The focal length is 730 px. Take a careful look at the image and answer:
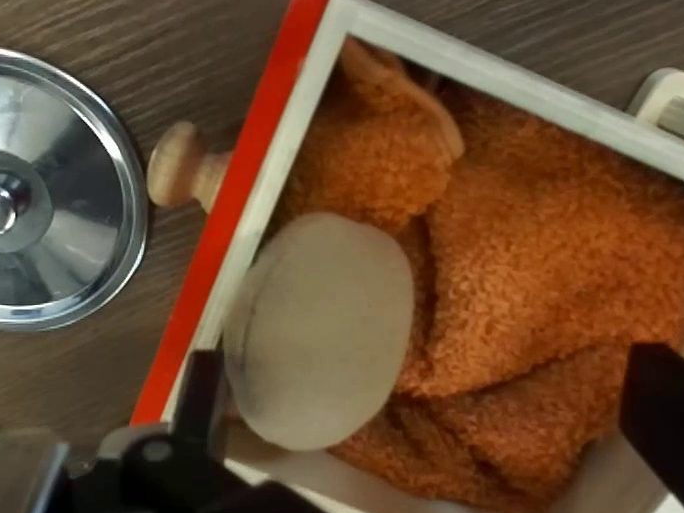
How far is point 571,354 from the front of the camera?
19.0 centimetres

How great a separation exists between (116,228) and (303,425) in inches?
4.48

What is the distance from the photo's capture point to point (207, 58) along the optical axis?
229mm

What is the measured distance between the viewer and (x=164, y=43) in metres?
0.227

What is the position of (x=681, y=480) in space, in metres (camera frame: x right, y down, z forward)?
(0.064, 0.043, 0.141)

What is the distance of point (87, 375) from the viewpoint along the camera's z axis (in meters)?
0.270

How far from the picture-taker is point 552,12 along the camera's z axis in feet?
0.756

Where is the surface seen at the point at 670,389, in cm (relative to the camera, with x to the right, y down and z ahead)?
(6.4, 2.6, 14.5)

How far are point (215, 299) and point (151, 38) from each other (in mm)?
104

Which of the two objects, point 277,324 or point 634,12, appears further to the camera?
point 634,12

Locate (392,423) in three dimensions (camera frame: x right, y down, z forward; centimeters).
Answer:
(1.3, 4.5, 19.4)

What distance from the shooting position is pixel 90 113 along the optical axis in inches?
9.05

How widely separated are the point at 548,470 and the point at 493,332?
40 mm

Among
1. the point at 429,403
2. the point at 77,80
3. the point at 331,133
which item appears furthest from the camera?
the point at 77,80

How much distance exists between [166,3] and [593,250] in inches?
5.59

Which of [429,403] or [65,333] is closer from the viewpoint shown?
[429,403]

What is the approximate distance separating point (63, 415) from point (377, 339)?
0.537 feet

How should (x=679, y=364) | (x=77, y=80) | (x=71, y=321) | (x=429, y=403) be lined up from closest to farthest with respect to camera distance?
(x=679, y=364) < (x=429, y=403) < (x=77, y=80) < (x=71, y=321)

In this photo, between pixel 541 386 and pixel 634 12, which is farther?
pixel 634 12

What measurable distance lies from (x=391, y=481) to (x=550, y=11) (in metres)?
0.148

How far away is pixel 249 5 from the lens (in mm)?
224

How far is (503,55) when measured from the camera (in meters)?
0.235

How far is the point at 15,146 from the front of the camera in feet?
0.762
